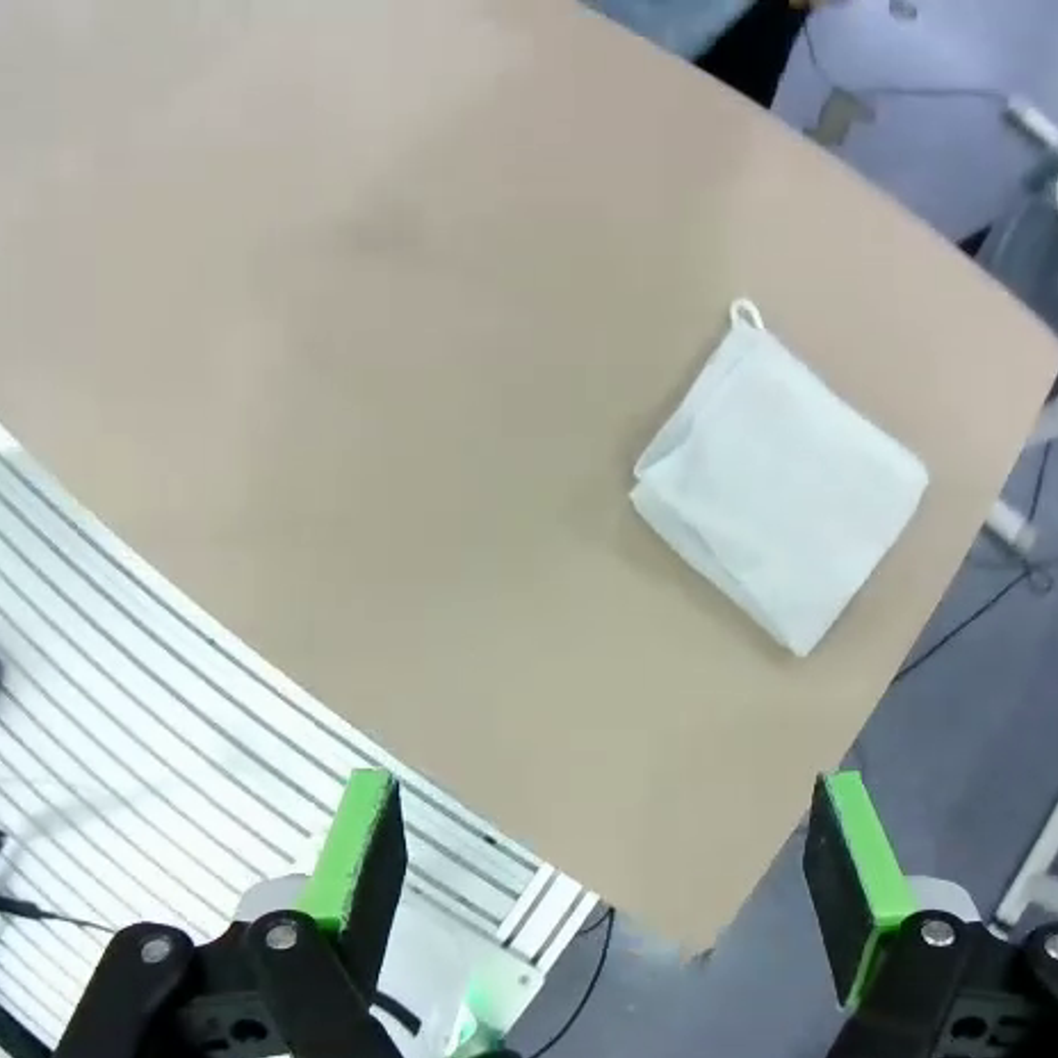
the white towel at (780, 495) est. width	18.3 centimetres
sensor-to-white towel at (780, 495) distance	59.3 centimetres
